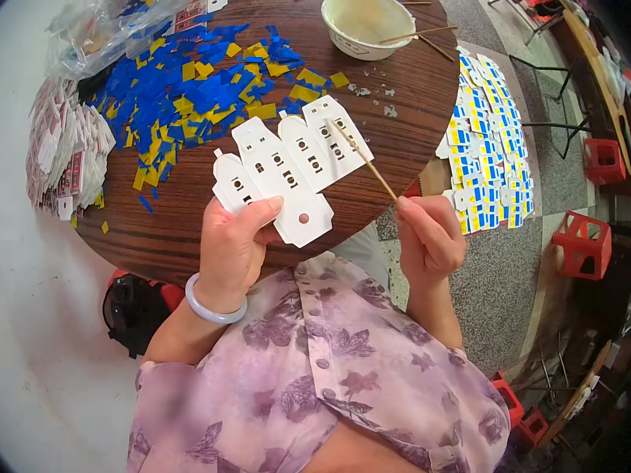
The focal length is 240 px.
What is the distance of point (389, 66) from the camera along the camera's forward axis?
0.268 metres

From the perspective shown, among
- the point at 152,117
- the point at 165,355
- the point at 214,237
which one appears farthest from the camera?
the point at 152,117

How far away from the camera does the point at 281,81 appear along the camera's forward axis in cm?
27.2

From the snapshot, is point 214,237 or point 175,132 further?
point 175,132

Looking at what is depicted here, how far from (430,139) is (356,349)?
28.2 centimetres

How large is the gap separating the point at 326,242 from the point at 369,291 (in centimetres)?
16.9

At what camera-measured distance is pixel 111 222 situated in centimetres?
29.8

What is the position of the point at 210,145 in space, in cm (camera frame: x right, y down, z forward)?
(-13.7, -12.0, 28.3)

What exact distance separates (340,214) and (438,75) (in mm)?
266

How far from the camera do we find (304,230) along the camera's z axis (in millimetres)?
237

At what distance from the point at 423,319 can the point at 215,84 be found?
451mm

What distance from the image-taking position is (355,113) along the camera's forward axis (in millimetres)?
280

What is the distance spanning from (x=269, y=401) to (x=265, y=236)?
0.174 meters

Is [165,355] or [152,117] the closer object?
[165,355]

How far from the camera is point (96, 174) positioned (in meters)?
0.253

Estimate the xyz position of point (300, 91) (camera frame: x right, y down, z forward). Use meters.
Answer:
(-0.017, -0.189, 0.275)

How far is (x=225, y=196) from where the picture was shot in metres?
0.217

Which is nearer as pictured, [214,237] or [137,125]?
[214,237]

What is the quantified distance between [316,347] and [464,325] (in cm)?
126.7

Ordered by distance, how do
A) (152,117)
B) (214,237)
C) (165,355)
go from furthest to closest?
(152,117) > (165,355) > (214,237)

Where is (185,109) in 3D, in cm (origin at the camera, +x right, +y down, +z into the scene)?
(-18.0, -18.1, 27.2)

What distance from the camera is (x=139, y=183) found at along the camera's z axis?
11.33 inches

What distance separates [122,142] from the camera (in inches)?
10.91
